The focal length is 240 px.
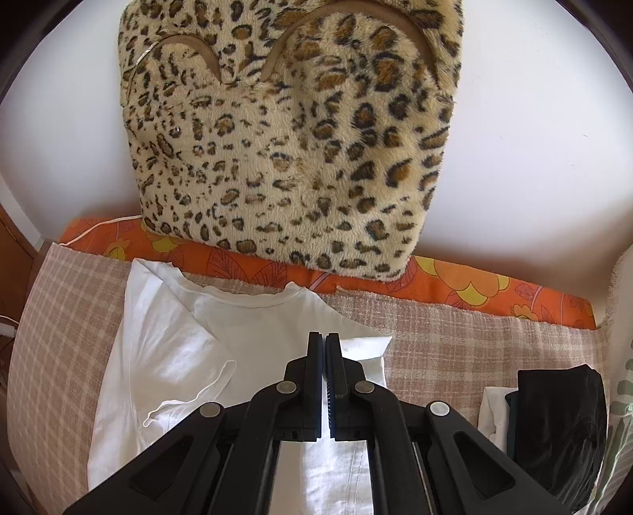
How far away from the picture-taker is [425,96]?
0.422 feet

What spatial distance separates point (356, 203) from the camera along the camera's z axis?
205 mm

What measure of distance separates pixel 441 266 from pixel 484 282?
0.233ft

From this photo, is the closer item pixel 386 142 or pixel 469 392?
pixel 386 142

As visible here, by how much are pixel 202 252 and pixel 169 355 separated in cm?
13.5

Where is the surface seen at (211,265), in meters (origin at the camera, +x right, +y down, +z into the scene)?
(-0.127, -0.012, 0.272)

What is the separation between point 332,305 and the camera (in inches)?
9.54

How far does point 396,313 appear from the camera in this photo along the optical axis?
0.241 meters

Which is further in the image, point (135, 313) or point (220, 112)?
point (135, 313)

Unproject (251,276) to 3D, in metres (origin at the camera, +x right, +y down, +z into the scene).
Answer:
(-0.074, 0.002, 0.264)

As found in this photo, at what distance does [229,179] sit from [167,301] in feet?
0.476

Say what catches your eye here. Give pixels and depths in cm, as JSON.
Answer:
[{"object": "leopard cushion", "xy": [292, 150], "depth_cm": 19.9}, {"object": "neckline", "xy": [253, 300], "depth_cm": 24.2}]

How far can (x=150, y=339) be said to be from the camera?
0.677ft

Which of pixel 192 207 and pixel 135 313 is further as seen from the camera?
pixel 192 207

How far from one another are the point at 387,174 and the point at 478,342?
7.84 inches

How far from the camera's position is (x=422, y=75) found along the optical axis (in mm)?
118

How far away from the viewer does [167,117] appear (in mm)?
183

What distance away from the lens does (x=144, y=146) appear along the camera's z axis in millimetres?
211
